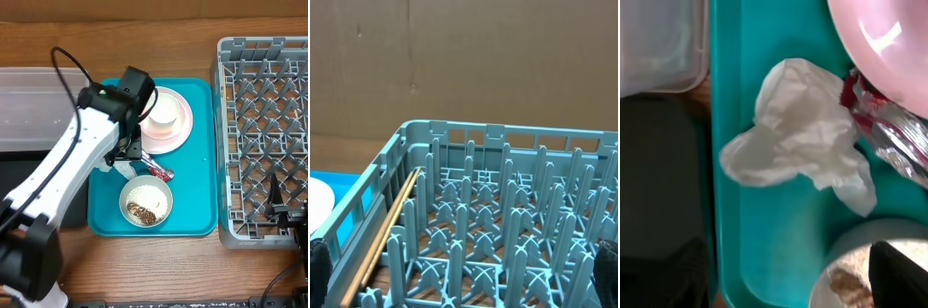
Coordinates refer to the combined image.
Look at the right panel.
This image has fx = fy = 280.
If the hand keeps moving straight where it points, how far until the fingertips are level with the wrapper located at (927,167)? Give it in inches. around 2.1 inches
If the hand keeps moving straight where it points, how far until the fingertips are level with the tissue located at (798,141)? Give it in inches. around 2.7 inches
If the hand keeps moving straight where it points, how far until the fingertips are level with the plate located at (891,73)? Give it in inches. around 3.9 inches
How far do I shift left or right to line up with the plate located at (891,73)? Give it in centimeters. 6.1 centimeters to the right
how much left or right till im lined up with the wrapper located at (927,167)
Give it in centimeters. 7.0 centimeters to the right
